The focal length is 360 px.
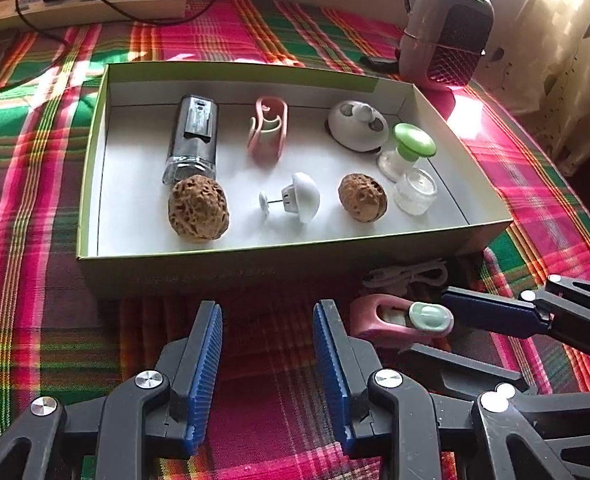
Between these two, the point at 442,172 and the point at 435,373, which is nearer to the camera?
the point at 435,373

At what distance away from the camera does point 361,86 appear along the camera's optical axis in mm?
259

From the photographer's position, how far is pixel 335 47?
1.219 feet

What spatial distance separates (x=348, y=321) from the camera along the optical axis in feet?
0.55

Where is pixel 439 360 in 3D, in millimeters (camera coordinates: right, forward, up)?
(57, 125, -47)

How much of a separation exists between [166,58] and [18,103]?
13.1 centimetres

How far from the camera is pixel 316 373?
0.15 m

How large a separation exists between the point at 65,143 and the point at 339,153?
0.598 ft

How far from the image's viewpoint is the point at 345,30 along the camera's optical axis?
16.75 inches

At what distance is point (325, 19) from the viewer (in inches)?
17.14

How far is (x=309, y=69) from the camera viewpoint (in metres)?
0.23

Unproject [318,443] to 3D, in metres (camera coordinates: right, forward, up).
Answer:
(0.011, 0.131, -0.085)

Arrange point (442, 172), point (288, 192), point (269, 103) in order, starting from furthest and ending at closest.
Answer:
point (442, 172) > point (269, 103) > point (288, 192)

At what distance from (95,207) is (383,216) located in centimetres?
16.4

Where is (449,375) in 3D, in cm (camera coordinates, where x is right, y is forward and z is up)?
(6.0, 12.2, -5.3)

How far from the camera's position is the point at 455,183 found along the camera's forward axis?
9.66 inches

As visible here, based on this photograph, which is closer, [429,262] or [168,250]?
[168,250]

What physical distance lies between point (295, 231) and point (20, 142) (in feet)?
0.61

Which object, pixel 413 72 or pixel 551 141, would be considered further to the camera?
pixel 551 141

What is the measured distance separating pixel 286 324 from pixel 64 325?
10.0 cm

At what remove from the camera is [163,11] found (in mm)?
311

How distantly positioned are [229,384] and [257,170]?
12.4 cm

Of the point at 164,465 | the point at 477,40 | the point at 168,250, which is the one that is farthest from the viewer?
the point at 477,40
